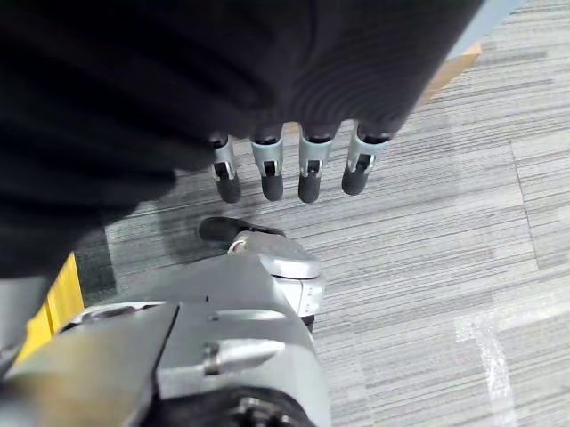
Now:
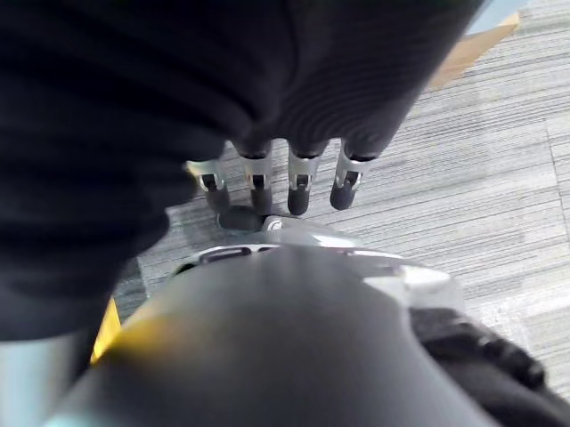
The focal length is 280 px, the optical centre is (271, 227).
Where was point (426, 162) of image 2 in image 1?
[401, 179]
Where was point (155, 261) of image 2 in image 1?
[130, 270]
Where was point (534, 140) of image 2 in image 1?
[501, 162]
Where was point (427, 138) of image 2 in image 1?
[402, 157]
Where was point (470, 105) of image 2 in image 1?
[441, 128]
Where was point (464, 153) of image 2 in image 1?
[436, 172]
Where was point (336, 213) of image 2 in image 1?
[316, 225]
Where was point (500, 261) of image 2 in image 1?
[471, 276]
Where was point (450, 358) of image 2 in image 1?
moved
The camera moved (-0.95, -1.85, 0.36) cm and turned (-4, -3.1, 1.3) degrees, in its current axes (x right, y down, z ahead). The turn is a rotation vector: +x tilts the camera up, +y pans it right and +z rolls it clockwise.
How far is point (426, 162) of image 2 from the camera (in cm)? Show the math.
In image 1: (401, 179)
Lens distortion: small
With the camera's turn undone = (401, 179) rotated by (4, 3.1, -1.3) degrees = (421, 154)
Shift in y = 154 - 162 = -8 px, too small to triangulate
Depth ≈ 59.0 cm
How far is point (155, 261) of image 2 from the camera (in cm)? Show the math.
In image 1: (130, 270)
Lens distortion: small
With the camera's turn undone = (130, 270) rotated by (4, 3.1, -1.3) degrees = (150, 252)
Shift in y = 252 - 261 = -9 px, too small to triangulate
Depth ≈ 60.2 cm
